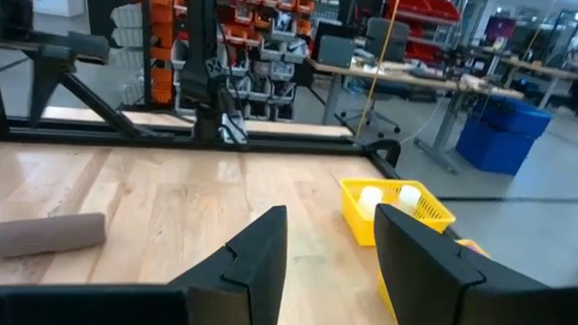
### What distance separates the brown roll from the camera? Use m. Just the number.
0.37

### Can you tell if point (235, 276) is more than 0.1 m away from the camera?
No

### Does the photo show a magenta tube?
No

